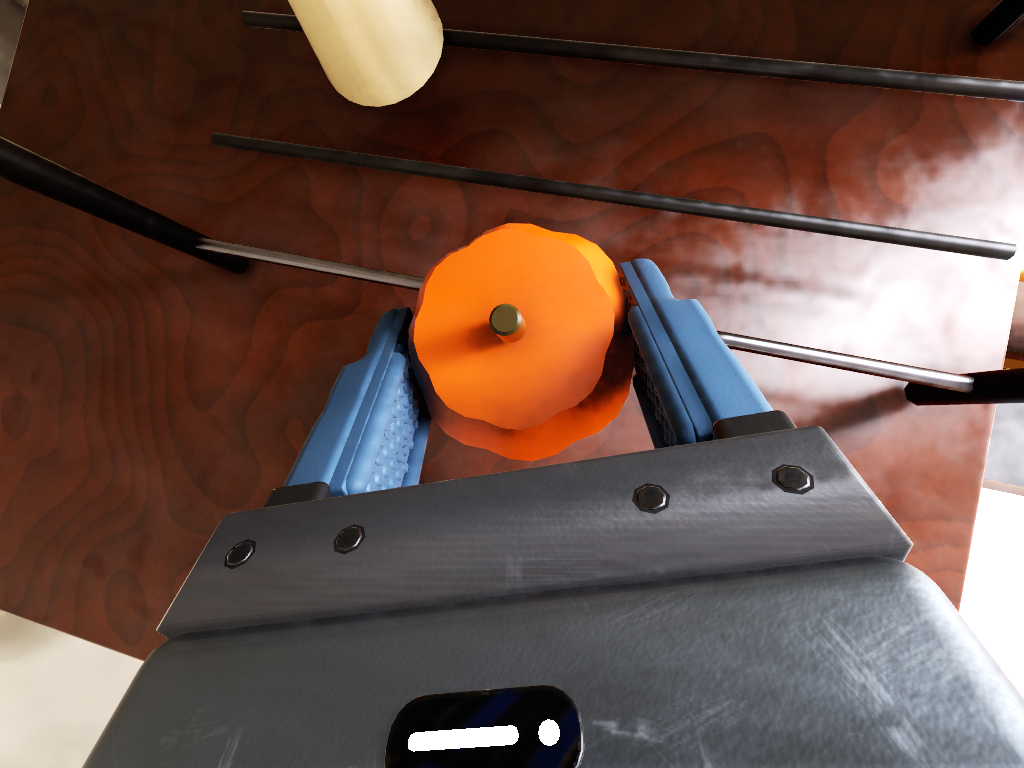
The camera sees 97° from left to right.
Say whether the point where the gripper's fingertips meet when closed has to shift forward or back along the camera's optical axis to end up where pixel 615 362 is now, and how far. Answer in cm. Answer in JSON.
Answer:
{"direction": "back", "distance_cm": 2.7}

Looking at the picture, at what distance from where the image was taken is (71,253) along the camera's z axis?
266 mm

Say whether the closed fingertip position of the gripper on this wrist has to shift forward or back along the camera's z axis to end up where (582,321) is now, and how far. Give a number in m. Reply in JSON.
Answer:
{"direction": "back", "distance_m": 0.032}

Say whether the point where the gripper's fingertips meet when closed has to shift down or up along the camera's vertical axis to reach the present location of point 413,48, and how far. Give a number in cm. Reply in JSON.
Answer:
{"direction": "up", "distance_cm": 11.4}

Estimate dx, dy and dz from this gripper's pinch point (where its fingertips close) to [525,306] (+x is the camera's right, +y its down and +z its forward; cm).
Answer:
(0.1, 0.0, -3.0)

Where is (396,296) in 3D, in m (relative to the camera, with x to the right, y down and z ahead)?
(-0.060, -0.045, 0.235)

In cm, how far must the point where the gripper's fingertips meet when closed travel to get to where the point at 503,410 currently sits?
4.2

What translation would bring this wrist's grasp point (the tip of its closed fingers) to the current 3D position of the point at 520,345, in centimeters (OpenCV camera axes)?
(0.0, 1.0, -3.0)

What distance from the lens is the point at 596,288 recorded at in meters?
0.120

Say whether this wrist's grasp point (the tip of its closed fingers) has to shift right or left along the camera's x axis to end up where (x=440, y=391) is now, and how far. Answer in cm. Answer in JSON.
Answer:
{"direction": "left", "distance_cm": 2.2}

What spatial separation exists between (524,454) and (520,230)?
0.211 feet

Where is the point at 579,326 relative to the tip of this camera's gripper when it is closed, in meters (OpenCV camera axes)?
(0.015, 0.006, -0.032)

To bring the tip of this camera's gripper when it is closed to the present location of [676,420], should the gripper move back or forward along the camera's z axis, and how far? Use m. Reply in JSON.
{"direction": "back", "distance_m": 0.067}

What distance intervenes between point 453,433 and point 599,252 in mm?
71

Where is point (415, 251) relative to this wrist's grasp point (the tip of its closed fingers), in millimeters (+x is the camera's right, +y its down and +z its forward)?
(-53, -48, 83)

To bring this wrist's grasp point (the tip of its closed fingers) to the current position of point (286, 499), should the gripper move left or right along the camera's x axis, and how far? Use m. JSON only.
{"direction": "left", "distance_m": 0.046}

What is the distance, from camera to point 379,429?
0.342 ft

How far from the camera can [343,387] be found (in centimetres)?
11.7

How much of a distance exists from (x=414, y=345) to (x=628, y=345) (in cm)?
6.0

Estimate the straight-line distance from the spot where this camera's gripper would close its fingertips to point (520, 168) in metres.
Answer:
0.118
